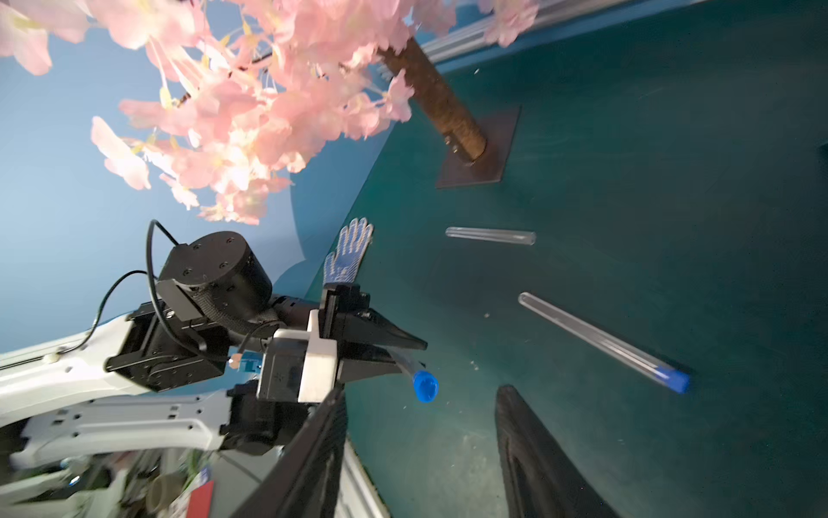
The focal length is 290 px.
[request] If the gripper moves left in the camera's view, relative to the bare tube is it heading toward it or away from it?
[reply] Away from it
[request] Would the blue stopper need a longer hook than the bare tube to pull it in to the camera?
[reply] No
[request] If fog creeps into the image from the top edge, which of the blue stopper or the bare tube is swallowed first?
[reply] The bare tube
